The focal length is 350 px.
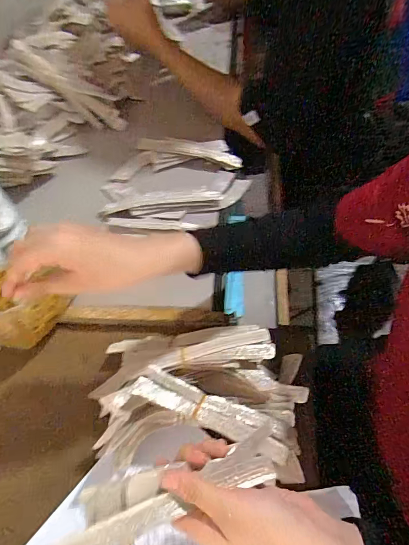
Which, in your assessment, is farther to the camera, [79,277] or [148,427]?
[148,427]

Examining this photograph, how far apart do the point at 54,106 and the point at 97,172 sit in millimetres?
155

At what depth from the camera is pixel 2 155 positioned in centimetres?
60.8

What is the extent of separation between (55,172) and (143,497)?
558mm

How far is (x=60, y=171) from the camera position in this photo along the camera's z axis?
63.8 centimetres

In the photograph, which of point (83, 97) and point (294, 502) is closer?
point (294, 502)

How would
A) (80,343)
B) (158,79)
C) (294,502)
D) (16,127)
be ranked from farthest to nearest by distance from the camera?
(158,79) > (16,127) > (80,343) > (294,502)

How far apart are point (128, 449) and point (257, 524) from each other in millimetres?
221

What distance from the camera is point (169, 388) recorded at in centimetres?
37.9

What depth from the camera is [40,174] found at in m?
0.62

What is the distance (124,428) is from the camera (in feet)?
1.25

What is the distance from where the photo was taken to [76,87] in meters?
0.68

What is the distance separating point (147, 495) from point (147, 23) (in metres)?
0.80

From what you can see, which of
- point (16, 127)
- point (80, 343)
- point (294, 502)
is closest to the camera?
point (294, 502)

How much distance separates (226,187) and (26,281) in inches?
14.31

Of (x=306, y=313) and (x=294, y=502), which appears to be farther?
(x=306, y=313)

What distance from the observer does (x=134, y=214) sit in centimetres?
57.1

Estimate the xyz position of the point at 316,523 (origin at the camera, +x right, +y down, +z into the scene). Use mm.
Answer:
(84, 188, 244)

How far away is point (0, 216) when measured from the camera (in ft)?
1.69

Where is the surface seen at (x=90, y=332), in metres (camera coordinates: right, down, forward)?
(-0.161, 0.086, 0.501)

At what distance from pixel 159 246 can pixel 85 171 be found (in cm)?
35.4

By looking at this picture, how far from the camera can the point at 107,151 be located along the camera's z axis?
0.67m

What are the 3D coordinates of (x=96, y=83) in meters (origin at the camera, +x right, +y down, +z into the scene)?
(-0.202, -0.355, 0.696)
